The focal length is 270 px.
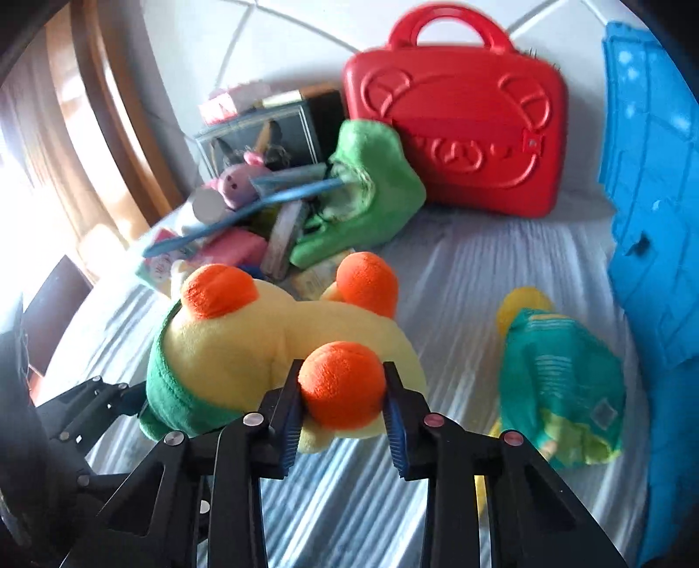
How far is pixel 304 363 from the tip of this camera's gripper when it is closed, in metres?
0.032

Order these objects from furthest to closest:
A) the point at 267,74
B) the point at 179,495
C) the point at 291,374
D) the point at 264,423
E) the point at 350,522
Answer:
the point at 267,74, the point at 350,522, the point at 291,374, the point at 264,423, the point at 179,495

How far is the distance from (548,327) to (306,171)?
1.073ft

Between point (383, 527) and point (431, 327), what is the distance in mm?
173

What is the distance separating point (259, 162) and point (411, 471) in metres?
0.438

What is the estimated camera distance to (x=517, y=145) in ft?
0.744

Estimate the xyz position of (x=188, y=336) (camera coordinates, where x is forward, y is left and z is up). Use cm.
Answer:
(11.9, 7.9, -1.9)

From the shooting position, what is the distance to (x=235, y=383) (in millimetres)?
116

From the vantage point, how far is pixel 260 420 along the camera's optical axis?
0.075 m

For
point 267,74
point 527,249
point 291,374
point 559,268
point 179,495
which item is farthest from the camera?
point 267,74

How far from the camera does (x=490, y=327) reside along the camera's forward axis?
22.1cm

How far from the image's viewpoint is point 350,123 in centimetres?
29.3

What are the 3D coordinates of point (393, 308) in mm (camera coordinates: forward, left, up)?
(159, -29, -6)

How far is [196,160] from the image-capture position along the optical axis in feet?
2.043

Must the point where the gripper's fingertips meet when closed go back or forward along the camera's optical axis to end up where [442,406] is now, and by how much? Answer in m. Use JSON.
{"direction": "forward", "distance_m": 0.057}

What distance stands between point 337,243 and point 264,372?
7.54 inches

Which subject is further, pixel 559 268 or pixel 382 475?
pixel 559 268

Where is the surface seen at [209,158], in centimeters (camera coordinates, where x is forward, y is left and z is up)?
(43.6, 26.8, 27.7)

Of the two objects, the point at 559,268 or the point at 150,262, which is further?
the point at 150,262

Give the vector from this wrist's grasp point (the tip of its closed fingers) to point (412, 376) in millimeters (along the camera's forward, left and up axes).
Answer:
(11, -36, -7)

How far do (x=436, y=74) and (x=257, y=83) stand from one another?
0.302 meters

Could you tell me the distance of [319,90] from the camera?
32.2 cm

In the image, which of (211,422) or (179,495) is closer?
(179,495)

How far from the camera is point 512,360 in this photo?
135mm

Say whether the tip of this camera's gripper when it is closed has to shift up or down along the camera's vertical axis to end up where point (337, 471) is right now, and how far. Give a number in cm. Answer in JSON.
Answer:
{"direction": "down", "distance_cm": 9.0}

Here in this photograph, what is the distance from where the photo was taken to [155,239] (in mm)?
305

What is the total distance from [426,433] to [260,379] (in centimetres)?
8.3
